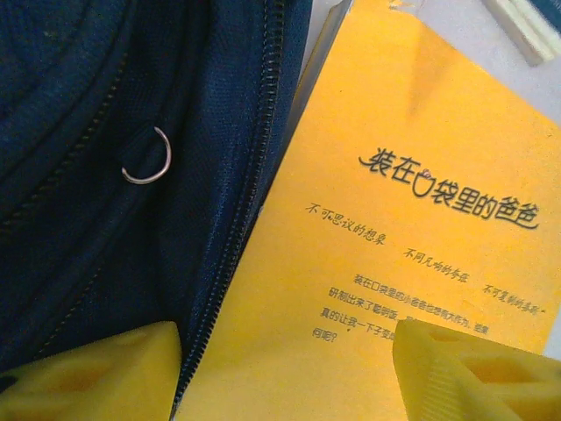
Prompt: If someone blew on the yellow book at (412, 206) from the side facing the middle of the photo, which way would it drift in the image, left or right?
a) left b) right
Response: b)

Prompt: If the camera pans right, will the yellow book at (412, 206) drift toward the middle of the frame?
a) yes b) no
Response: a)

